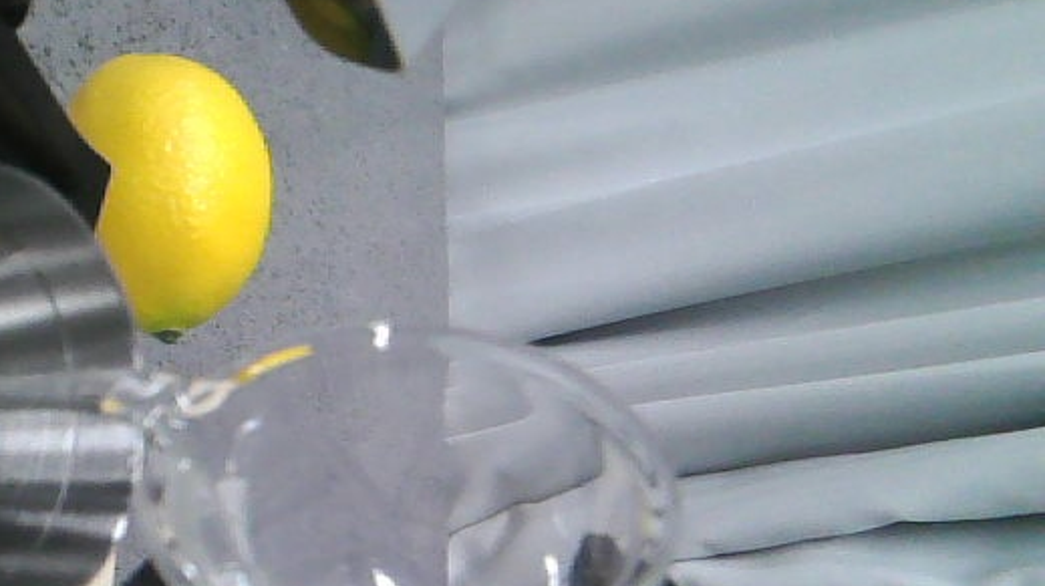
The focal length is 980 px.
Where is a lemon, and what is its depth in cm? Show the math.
Location: (184, 224)
Edge pixels: (152, 55), (209, 314)
Apparent size = sqrt((209 - 152)^2 + (314 - 55)^2) = 265 px
True size ≈ 7.9 cm
Distance = focal length * true size / apparent size = 980 * 7.9 / 265 = 29.2 cm
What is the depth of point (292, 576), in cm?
12.2
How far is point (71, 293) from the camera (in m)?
0.122
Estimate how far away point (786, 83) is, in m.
0.675
